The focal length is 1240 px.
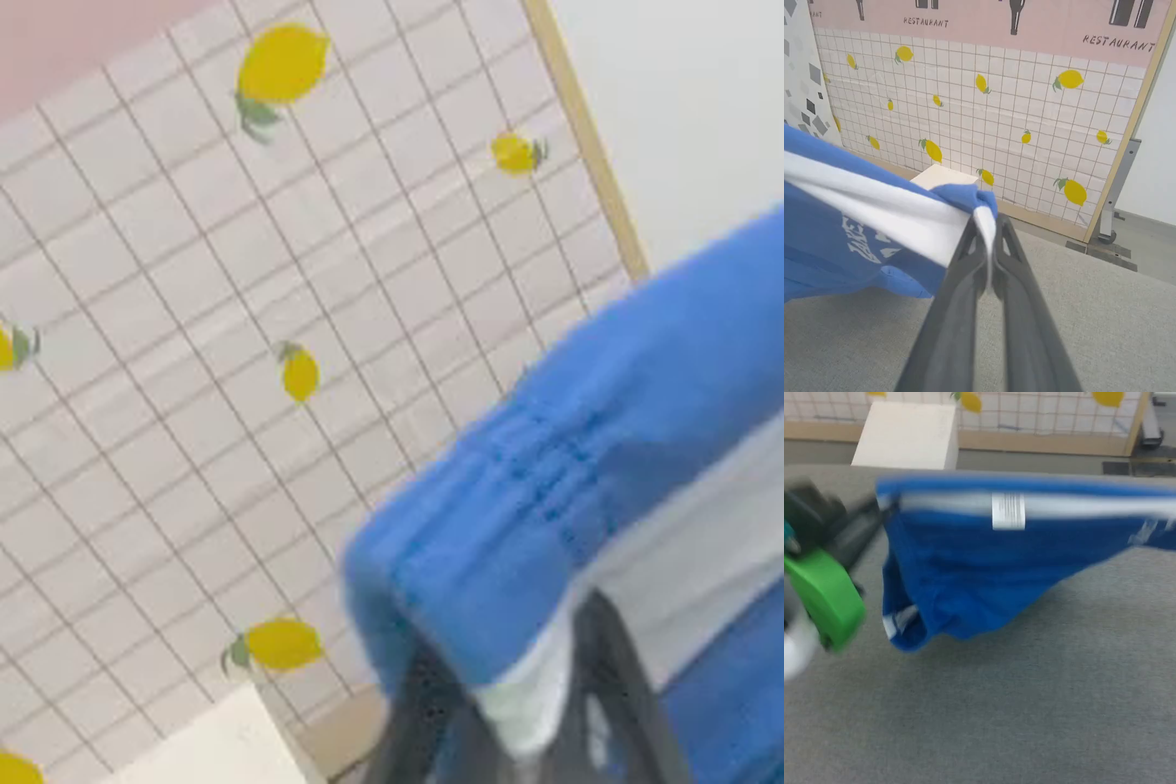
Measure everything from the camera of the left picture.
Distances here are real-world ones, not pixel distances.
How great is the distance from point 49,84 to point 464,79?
30.0 cm

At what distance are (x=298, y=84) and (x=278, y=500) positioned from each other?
0.317 m

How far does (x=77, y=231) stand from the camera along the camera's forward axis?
0.880 meters

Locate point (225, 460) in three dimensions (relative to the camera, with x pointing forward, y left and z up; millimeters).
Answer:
(968, 128, -53)

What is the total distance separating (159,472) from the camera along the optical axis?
951 millimetres

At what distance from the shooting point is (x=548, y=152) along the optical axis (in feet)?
3.272

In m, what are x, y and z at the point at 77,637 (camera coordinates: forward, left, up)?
(0.965, 0.246, -0.191)

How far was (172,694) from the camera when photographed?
1.011 metres

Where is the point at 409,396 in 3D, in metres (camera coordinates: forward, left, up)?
(1.015, -0.015, -0.004)

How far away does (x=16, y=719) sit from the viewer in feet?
3.168

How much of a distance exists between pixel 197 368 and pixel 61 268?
0.122m

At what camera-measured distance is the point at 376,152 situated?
37.16 inches

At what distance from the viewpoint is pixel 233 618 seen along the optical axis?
1.012 m

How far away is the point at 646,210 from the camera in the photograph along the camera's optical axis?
1.199 metres

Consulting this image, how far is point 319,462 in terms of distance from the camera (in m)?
0.999
